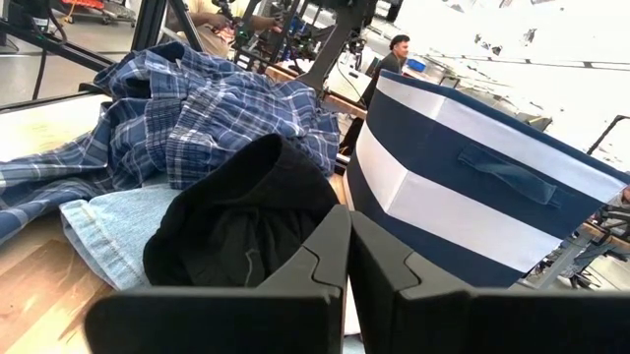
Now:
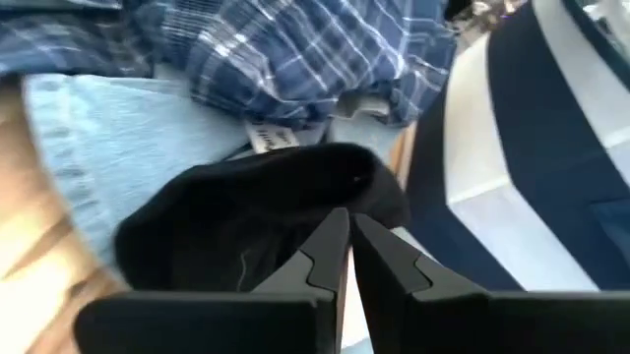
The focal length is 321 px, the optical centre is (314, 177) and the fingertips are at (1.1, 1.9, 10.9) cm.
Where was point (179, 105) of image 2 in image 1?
[164, 192]
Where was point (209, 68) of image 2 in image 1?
[179, 151]
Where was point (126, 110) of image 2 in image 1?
[130, 201]
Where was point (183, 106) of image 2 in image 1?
[166, 192]
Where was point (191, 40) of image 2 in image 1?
[164, 143]
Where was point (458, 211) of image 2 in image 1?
[394, 213]
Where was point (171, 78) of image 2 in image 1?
[153, 184]
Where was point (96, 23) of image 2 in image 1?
[92, 181]
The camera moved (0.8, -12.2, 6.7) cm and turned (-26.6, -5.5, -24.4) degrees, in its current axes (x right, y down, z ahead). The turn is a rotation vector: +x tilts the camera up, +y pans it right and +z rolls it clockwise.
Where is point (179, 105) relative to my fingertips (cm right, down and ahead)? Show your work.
Same point in image 1: (164, 192)
Lens distortion: small
Without the rotation = (164, 192) rotated by (26.6, 5.5, 24.4) degrees = (223, -25)
Shift in y = -25 - 105 = -130 px
Pixels from centre = -25 - 177 = -202 px
Depth = (focal length * move down - pixels from centre * move ahead) / shift = (321 * (-12.2) - (-202) * 6.7) / (-130) = (-3916.2 - (-1353.4)) / (-130) = -2562.8 / (-130) = 19.7 cm
Right of the camera = (x - centre x) * depth / focal length = (179 - 314) * 19.7 / 321 = -8.3 cm
Down from the camera = (y - centre y) * depth / focal length = (105 - 177) * 19.7 / 321 = -4.4 cm
Offset = (right, down, depth) - fingertips = (-8.3, -4.4, 19.7) - (1.1, 1.9, 10.9) = (-9.4, -6.3, 8.8) cm
Would the fingertips close on that exact spot? no
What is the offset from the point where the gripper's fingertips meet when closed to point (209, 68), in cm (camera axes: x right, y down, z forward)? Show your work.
Same point in image 1: (179, 151)
Lens distortion: small
Without the rotation = (179, 151) rotated by (26.6, 5.5, 24.4) degrees = (251, -70)
Shift in y = -70 - 68 = -138 px
Pixels from centre = -70 - 177 = -247 px
Depth = (focal length * move down - pixels from centre * move ahead) / shift = (321 * (-12.2) - (-247) * 6.7) / (-138) = (-3916.2 - (-1654.9)) / (-138) = -2261.3 / (-138) = 16.4 cm
Right of the camera = (x - centre x) * depth / focal length = (209 - 314) * 16.4 / 321 = -5.4 cm
Down from the camera = (y - centre y) * depth / focal length = (68 - 177) * 16.4 / 321 = -5.6 cm
Offset = (right, down, depth) - fingertips = (-5.4, -5.6, 16.4) - (1.1, 1.9, 10.9) = (-6.5, -7.5, 5.5) cm
Would the fingertips close on that exact spot? no
